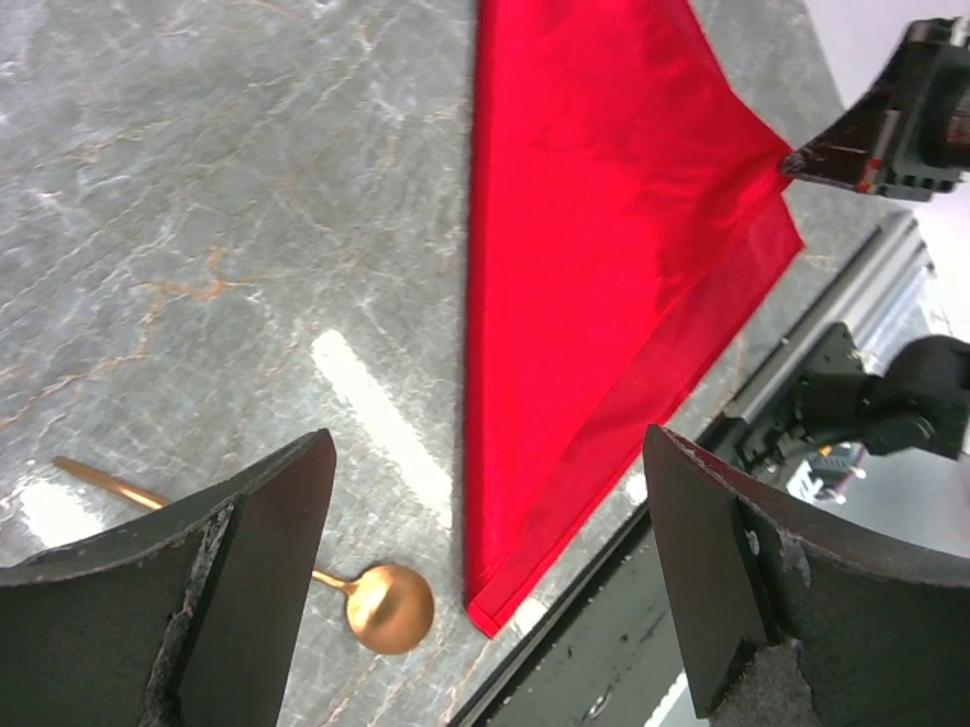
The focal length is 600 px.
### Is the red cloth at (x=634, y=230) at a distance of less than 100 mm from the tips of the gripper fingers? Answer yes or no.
no

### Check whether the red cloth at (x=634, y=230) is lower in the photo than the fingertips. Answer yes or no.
no

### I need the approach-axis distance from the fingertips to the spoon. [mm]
30 mm

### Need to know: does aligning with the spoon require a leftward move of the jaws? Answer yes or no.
yes

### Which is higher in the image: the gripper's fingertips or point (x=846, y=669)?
the gripper's fingertips

